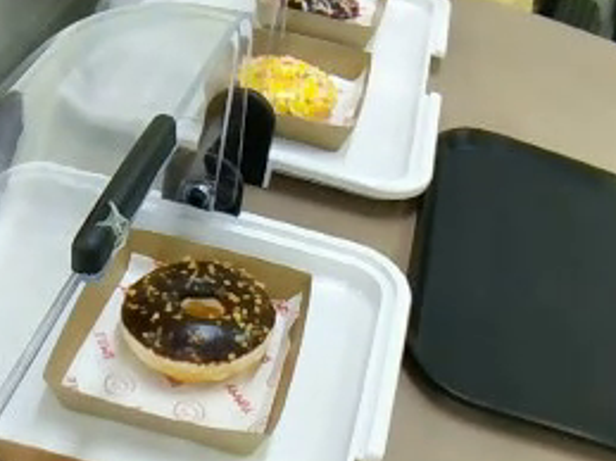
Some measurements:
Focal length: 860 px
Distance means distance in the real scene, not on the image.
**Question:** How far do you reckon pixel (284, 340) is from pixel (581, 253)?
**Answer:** From pixel (284, 340) to pixel (581, 253) it is 298 millimetres.

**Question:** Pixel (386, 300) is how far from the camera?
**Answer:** Along the camera's viewing axis, pixel (386, 300) is 575 millimetres out.

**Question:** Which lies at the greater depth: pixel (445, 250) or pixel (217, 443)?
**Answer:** Ranking pixel (445, 250) and pixel (217, 443) by depth, the farther comes out as pixel (445, 250).

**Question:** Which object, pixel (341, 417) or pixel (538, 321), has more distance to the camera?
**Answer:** In terms of distance to the camera, between pixel (341, 417) and pixel (538, 321) the larger belongs to pixel (538, 321).

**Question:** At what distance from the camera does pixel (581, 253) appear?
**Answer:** The camera is separated from pixel (581, 253) by 702 millimetres.

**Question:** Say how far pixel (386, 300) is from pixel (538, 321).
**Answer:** The vector from pixel (386, 300) to pixel (538, 321) has a length of 128 millimetres.

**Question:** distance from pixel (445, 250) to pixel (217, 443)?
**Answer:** Pixel (217, 443) lies at a distance from pixel (445, 250) of about 276 millimetres.

